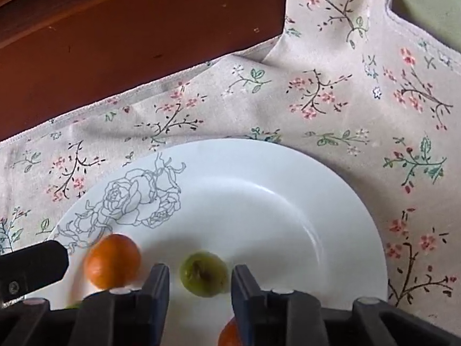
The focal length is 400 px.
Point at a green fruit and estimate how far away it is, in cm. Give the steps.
Location: (202, 270)
Edges: (203, 251), (203, 296)
Size in the image = 296 − 251 = 45 px
Real size ≈ 2.4 cm
Distance from the camera = focal length × real size / size in the image = 400 × 2.4 / 45 = 21.3 cm
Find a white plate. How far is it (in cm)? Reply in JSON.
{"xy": [264, 205], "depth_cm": 23.1}
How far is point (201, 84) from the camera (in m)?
0.328
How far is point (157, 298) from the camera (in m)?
0.109
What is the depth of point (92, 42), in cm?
30.5
